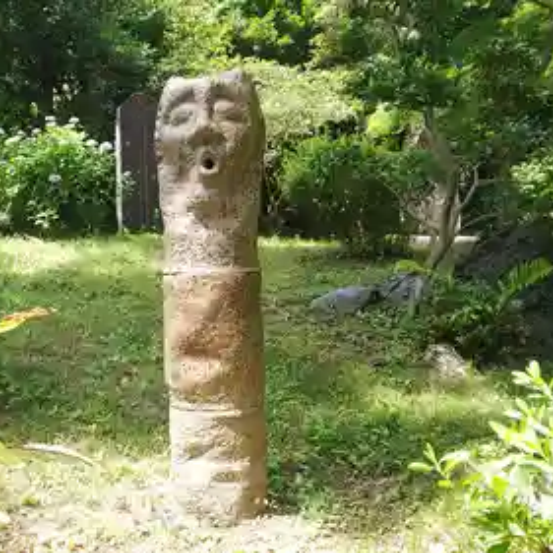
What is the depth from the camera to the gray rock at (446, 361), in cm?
570.7
